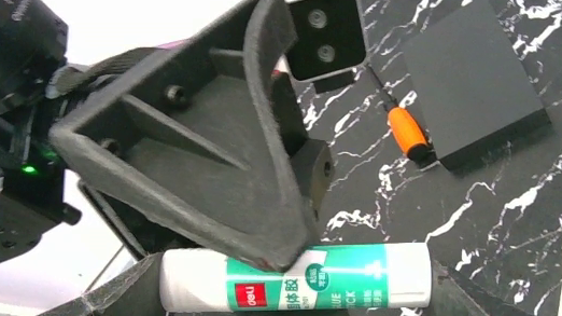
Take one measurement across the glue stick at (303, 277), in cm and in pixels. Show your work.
Actual span ≈ 7.5 cm
Edges: (160, 281), (429, 274)
Apparent span = √((429 − 160)² + (281 − 274)²) = 269 px
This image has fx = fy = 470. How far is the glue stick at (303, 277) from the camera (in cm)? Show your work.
Distance = focal length × actual span / apparent span = 470 × 7.5 / 269 = 13.1 cm
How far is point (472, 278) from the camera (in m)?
0.40
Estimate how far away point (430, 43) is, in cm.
48.6
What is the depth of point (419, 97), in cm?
47.2
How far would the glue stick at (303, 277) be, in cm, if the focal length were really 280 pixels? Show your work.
Distance = focal length × actual span / apparent span = 280 × 7.5 / 269 = 7.8 cm
